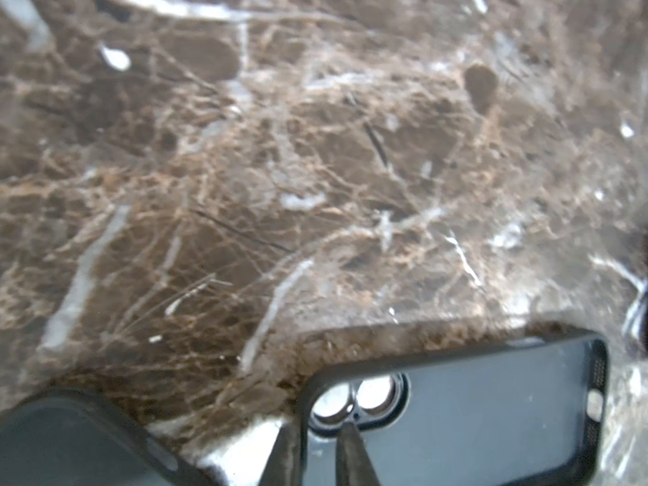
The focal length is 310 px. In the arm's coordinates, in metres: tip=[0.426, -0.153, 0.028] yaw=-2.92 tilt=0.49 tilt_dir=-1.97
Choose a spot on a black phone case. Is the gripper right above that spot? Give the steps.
Black phone case: pixel (485, 441)
Spot straight below the gripper: (302, 419)
Offset right in the image ≈ 0.084 m
Offset up in the image ≈ -0.024 m
Image right, in the arm's axes = (cos(yaw), sin(yaw)) = (cos(-2.92), sin(-2.92)) = (-0.976, -0.220)
Image up, in the arm's axes = (-sin(yaw), cos(yaw)) = (0.220, -0.976)
Move = offset right × image right + offset up × image up = 0.084 × (-0.976, -0.220) + (-0.024) × (0.220, -0.976) = (-0.087, 0.005) m
New position = tip + move = (0.426, -0.153) + (-0.087, 0.005) = (0.339, -0.148) m
Length of the move = √((-0.087)² + 0.005²) = 0.087 m
Lined up (within 0.02 m)? 0.087 ≥ 0.02, so no
